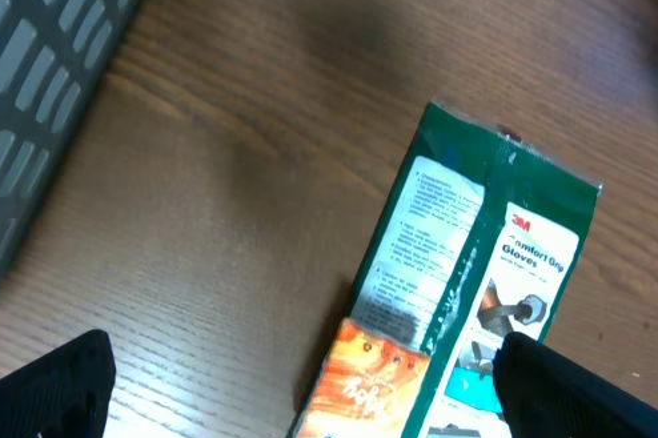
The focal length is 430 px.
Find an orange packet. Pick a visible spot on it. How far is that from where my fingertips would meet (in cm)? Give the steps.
Where the fingertips would meet: pixel (296, 356), depth ≈ 9.5 cm
Orange packet: pixel (373, 370), depth ≈ 23.4 cm
Forward = object depth - fingertip depth = 23.4 - 9.5 = 13.9 cm
Right of the fingertips ≈ 4.0 cm
Down from the fingertips ≈ 5.7 cm
Total distance = √(forward² + right² + down²) = √(13.9² + 4.0² + 5.7²) = 15.5 cm
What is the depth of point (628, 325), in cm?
30.5
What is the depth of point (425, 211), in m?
0.28
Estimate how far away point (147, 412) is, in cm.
25.4
